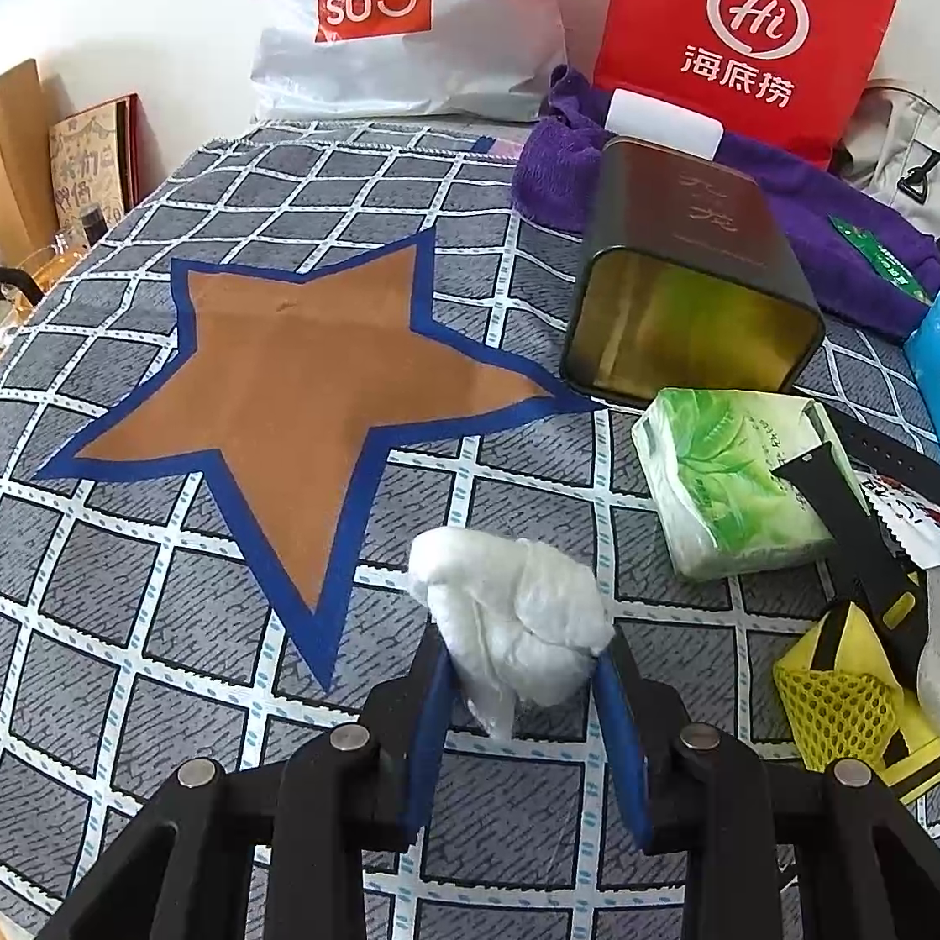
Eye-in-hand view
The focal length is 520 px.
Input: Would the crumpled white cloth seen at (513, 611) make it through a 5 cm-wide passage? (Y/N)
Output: Y.
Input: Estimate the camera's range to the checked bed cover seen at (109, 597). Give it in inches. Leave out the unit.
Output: 4.5
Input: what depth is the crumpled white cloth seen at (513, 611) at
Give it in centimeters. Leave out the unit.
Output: 10.8
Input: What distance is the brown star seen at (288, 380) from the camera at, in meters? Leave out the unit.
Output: 0.162
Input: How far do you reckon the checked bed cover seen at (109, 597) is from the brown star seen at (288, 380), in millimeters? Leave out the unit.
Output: 94
